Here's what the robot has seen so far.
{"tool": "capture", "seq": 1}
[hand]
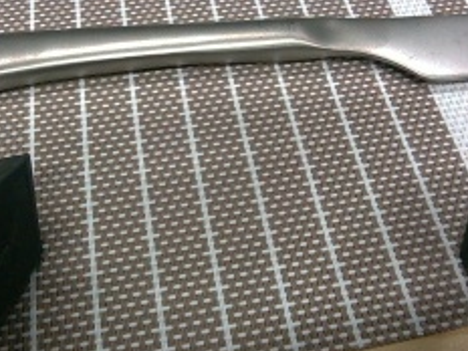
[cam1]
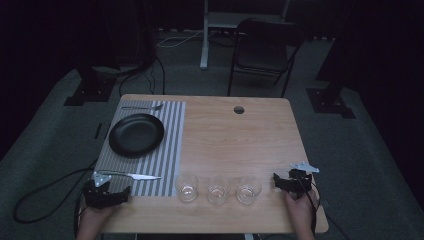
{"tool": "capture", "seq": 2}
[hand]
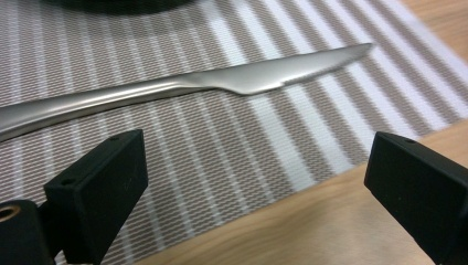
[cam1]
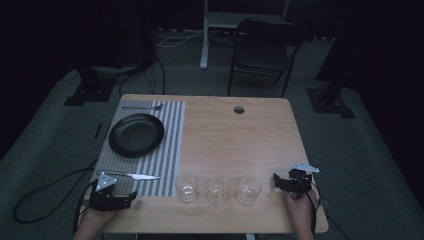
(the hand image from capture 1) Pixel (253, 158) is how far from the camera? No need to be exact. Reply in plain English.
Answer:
Pixel (253, 158) appears at a camera distance of 10cm.
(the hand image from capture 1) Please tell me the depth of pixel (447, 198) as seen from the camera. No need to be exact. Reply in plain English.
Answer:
Seen from the camera, pixel (447, 198) lies at a depth of 10cm.
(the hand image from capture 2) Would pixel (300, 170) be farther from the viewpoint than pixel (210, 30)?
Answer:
Nope.
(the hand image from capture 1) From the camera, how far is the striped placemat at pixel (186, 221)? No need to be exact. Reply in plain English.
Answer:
From where the picture was taken, the striped placemat at pixel (186, 221) is about 10cm away.
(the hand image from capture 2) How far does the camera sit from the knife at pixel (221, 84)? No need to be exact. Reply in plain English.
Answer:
The knife at pixel (221, 84) has a depth from the camera of 13cm.
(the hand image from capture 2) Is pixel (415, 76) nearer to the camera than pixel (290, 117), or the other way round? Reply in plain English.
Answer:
Weighing pixel (290, 117) against pixel (415, 76) for camera distance, the nearer is pixel (290, 117).
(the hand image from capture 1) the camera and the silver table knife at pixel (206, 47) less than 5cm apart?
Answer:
Nope.
